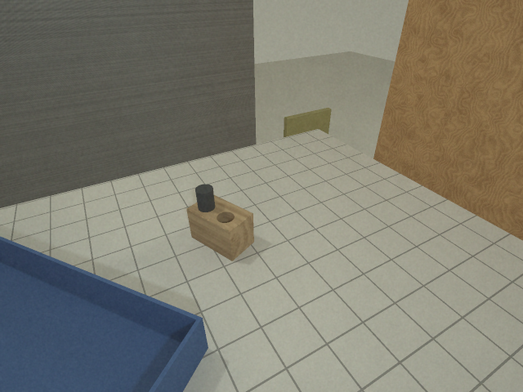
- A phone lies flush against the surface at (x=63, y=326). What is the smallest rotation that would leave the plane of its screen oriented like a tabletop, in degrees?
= 0
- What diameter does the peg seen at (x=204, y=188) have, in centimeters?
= 2
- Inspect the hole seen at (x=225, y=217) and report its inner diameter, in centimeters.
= 2
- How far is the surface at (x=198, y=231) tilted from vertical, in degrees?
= 0
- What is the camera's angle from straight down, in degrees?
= 55
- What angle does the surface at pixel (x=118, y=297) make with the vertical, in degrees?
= 0
